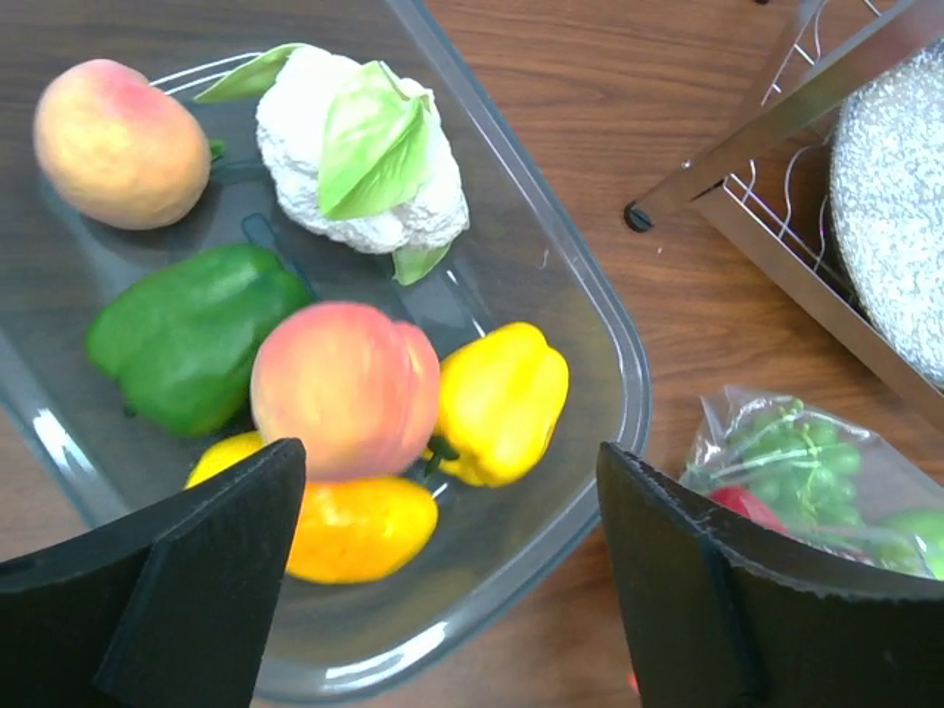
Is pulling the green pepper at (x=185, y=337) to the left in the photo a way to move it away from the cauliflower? Yes.
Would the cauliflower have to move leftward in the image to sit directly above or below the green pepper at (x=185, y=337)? Yes.
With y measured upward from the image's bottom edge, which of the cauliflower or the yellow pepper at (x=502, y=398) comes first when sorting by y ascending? The yellow pepper.
